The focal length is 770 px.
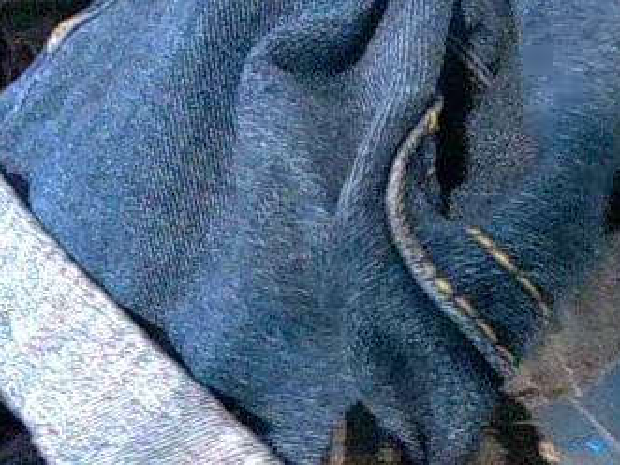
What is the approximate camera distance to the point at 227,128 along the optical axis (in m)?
0.145

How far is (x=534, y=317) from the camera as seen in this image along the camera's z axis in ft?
0.287

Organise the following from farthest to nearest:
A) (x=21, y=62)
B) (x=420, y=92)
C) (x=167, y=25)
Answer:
(x=21, y=62), (x=167, y=25), (x=420, y=92)

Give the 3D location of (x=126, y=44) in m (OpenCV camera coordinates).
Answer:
(-0.043, -0.044, 0.190)

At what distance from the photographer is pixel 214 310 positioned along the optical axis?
12.7cm

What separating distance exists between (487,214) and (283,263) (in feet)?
0.119

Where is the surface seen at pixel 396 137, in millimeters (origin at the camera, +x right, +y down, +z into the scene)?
(12, -13, 105)

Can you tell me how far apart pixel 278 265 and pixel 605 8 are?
0.200 ft

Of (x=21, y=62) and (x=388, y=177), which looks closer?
(x=388, y=177)

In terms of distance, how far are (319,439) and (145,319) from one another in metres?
0.046

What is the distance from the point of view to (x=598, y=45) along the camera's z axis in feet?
0.341

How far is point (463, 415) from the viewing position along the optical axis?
0.277 ft

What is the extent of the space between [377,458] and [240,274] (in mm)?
49

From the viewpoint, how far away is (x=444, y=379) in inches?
3.37

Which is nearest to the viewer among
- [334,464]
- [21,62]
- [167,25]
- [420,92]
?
[334,464]

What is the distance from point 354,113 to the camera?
12.7 centimetres

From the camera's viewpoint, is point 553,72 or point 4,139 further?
point 4,139

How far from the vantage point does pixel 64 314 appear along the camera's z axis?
0.497ft

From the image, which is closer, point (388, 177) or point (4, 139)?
point (388, 177)

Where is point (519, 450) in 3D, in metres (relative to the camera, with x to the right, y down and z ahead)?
(0.023, 0.024, 0.080)

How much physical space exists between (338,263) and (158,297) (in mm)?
54

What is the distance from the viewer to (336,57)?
5.39 inches

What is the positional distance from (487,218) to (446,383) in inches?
0.81
